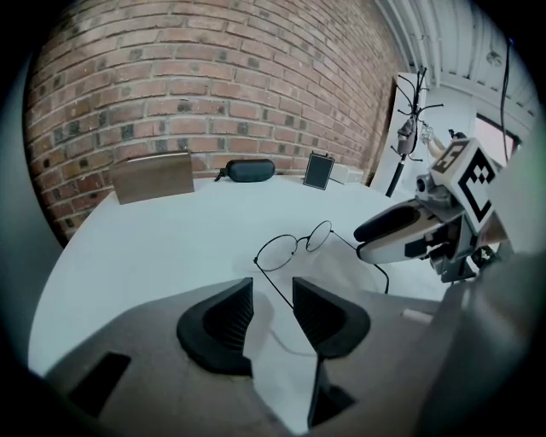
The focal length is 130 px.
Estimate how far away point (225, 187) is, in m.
0.352
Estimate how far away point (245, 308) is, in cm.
8.4
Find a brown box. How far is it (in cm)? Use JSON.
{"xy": [158, 175], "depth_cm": 22.8}
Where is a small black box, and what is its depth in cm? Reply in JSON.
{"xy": [319, 166], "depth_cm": 41.9}
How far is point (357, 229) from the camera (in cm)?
18.3
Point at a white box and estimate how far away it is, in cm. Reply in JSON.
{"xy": [345, 175], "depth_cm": 57.9}
